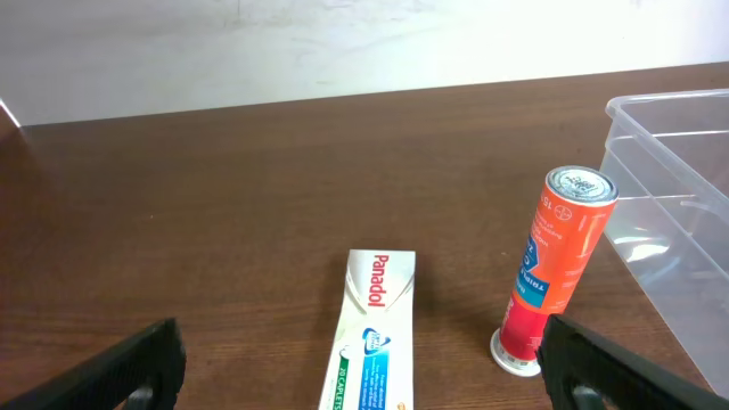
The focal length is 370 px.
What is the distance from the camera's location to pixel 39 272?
33.4 centimetres

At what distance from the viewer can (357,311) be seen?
0.24 metres

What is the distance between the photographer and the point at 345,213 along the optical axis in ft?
1.20

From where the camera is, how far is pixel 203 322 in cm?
27.7

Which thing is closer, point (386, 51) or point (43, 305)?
point (43, 305)

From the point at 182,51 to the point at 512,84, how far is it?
50.2 cm

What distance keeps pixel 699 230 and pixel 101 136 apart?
692mm

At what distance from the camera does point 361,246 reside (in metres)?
0.33

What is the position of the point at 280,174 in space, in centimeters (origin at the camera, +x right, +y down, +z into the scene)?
(-9.8, -3.6, 42.8)

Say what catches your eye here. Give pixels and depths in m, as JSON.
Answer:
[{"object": "Panadol box", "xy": [374, 330], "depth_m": 0.228}, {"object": "orange tube", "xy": [556, 268], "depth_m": 0.169}]

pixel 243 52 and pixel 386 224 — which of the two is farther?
pixel 243 52

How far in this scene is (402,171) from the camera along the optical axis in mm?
412

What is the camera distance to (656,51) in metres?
0.56

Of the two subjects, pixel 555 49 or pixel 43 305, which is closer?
pixel 43 305

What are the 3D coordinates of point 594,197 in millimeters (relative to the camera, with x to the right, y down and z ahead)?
(91, -3, 146)

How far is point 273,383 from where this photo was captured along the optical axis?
0.24 m

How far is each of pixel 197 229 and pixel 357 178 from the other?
0.17m

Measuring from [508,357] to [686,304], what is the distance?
115mm
